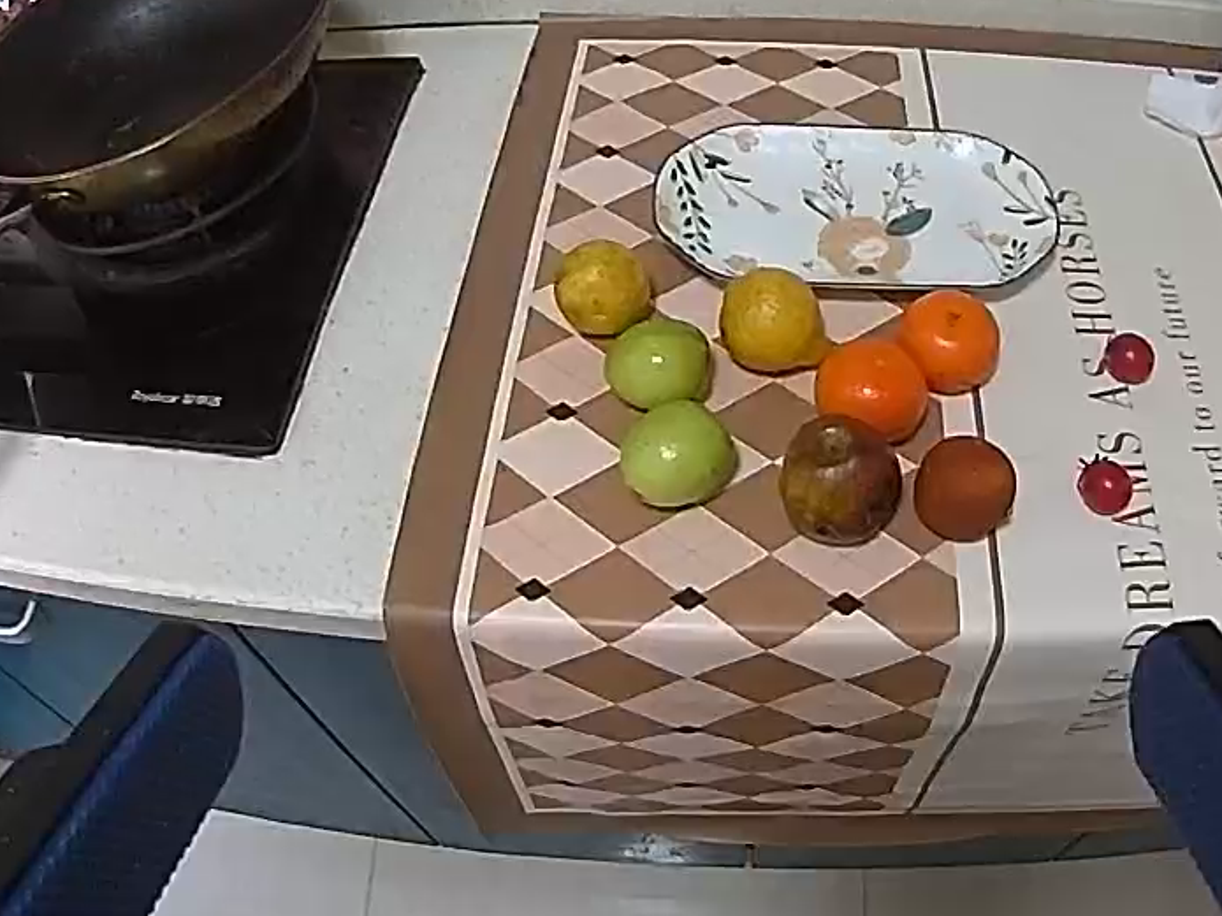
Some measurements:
Prompt: With respect to the picture, does the checkered cloth @ (730, 667) head down or up to reach the empty oval patterned plate @ (857, 210)?
[A] down
[B] up
Response: B

Prompt: left or right: which way does the black pan @ (141, 78) go to reach the checkered cloth @ (730, 667)?
[A] right
[B] left
Response: A

Prompt: State whether the empty oval patterned plate @ (857, 210) lies to the right or left of the black pan @ (141, 78) as seen in the image.
[A] left
[B] right
Response: B

